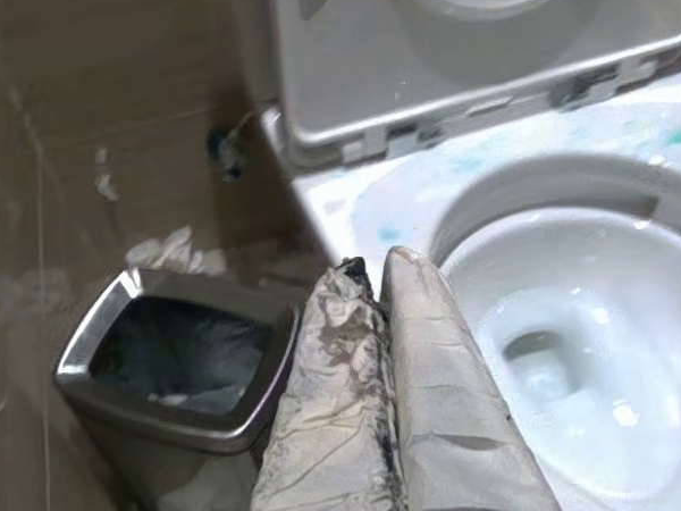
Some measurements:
**Is pixel 663,474 located more distant from the camera compared to pixel 55,331? Write 1 for yes and 0 for no.**
0

**Is pixel 629,278 located more distant from the camera compared to pixel 151,224? Write 1 for yes and 0 for no.**
0

**Is pixel 45,63 located more distant from the camera compared to pixel 649,287? Write 1 for yes and 0 for no.**
1

**Estimate, in the real 3D scene, the distance from pixel 45,63 to pixel 629,278.**
Somewhere around 72.7cm.

**what is distance of pixel 563,131 to the camera**
70.6cm from the camera.

